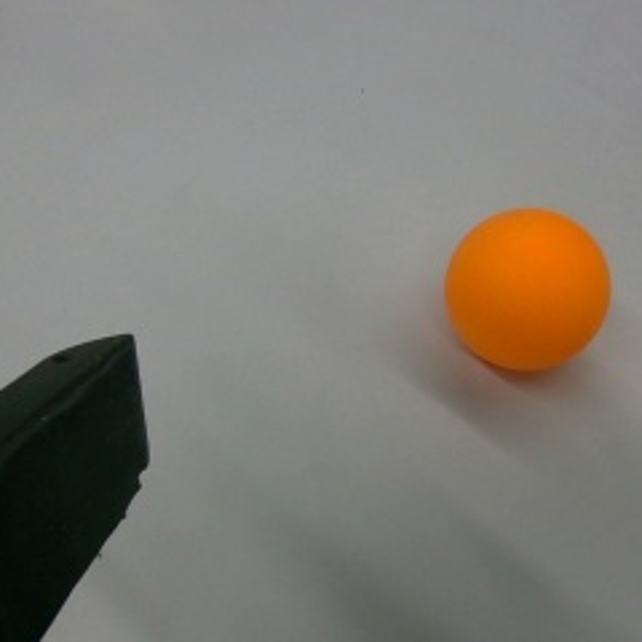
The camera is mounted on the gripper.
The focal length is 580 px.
width of the ball = 0.039 m
distance from camera to the ball = 0.129 m
